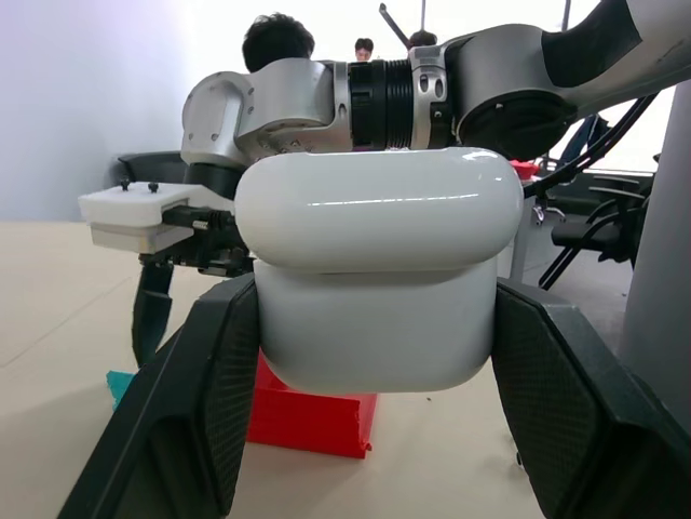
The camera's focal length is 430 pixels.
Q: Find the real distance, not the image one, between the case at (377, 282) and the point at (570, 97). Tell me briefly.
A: Around 24.0 centimeters, point to point.
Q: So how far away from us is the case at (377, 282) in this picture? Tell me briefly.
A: About 8.4 centimeters.
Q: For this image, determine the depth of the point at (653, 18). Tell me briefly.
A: 21.4 centimeters from the camera.
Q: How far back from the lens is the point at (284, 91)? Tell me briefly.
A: 26.3 centimeters or so.
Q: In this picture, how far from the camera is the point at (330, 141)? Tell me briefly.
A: I'd say 27.7 centimeters.
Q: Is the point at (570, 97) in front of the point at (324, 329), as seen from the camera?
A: No.
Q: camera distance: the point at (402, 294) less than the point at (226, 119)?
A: Yes.
